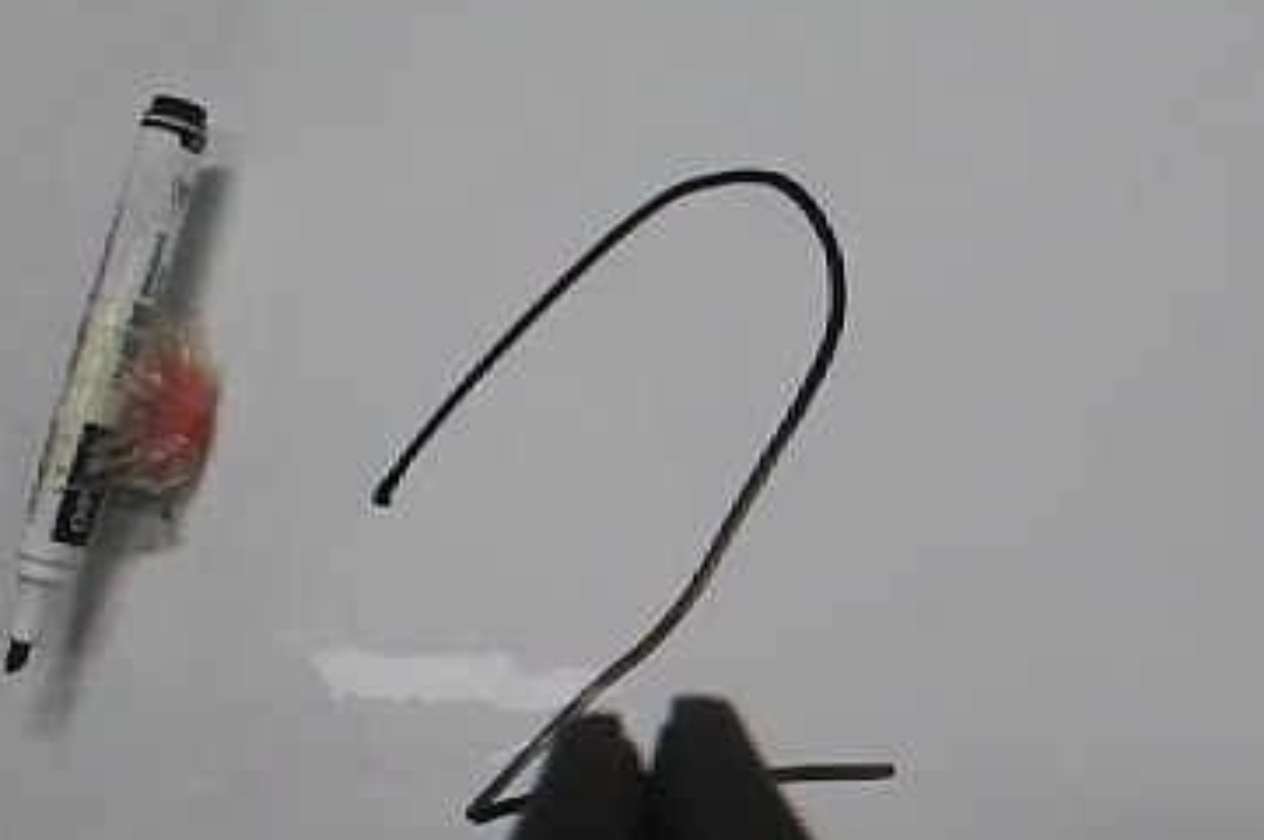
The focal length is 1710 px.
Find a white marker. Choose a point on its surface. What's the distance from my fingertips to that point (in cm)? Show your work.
Where the fingertips would meet: at (661, 834), depth ~ 11.7 cm
White marker: at (173, 127), depth ~ 40.0 cm
Forward = object depth - fingertip depth = 40.0 - 11.7 = 28.3 cm
Right of the fingertips ~ -11.2 cm
Down from the fingertips ~ -8.8 cm
Total distance = sqrt(forward**2 + right**2 + down**2) = sqrt(28.3**2 + (-11.2)**2 + (-8.8)**2) = 31.7 cm
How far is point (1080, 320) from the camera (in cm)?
31.7
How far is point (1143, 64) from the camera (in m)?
0.32
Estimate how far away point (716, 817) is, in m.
0.10
